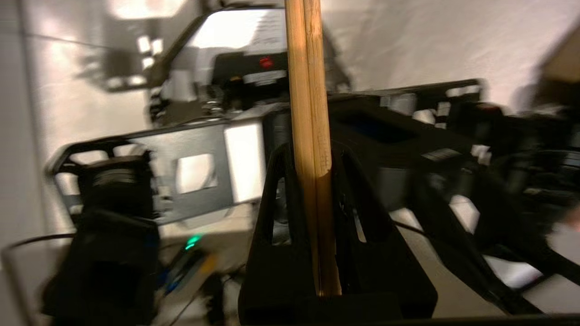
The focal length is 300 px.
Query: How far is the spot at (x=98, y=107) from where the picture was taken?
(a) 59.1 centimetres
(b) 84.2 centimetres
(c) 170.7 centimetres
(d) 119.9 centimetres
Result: b
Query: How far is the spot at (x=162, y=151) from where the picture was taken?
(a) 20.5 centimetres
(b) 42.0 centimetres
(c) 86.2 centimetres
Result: b
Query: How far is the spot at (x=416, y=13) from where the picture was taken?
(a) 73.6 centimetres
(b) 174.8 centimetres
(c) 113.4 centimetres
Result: c
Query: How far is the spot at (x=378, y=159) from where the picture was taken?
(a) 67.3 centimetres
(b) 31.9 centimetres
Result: b
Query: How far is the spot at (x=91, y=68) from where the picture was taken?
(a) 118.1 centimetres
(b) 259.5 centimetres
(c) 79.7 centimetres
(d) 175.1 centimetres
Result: c
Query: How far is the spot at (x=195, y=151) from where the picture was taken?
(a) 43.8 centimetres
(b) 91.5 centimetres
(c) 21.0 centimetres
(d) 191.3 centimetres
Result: a
